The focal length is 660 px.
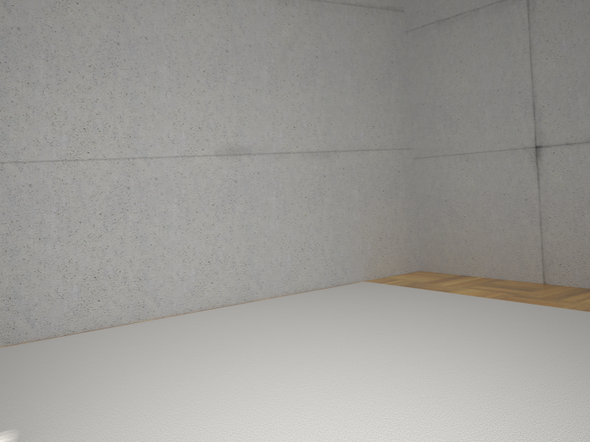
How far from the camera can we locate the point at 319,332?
413 cm

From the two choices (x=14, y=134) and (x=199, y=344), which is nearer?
(x=199, y=344)

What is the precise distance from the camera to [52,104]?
4.53m

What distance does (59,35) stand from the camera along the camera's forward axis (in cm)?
454

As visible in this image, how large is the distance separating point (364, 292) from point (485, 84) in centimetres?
204

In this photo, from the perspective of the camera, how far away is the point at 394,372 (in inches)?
125

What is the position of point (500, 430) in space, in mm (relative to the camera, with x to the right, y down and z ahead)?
(740, 751, 2393)

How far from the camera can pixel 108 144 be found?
4743 mm

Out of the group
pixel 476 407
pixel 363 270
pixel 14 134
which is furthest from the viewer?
pixel 363 270

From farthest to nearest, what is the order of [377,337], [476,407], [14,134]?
[14,134], [377,337], [476,407]

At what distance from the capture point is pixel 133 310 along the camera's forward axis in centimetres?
486

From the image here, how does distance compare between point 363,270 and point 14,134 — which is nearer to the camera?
point 14,134

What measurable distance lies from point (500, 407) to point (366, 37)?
4.18 meters

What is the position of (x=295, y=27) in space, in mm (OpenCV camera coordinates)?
(6, -1648, 5598)

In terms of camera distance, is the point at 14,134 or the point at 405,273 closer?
the point at 14,134

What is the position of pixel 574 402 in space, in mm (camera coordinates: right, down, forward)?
(1101, 714, 2611)

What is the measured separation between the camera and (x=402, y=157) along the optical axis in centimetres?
628

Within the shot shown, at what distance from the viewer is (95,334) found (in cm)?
457

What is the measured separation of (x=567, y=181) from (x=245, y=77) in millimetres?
2645

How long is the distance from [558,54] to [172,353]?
11.6 ft

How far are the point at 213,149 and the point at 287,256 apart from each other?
3.61 ft

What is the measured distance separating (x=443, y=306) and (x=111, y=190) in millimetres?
2481

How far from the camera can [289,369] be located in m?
3.37
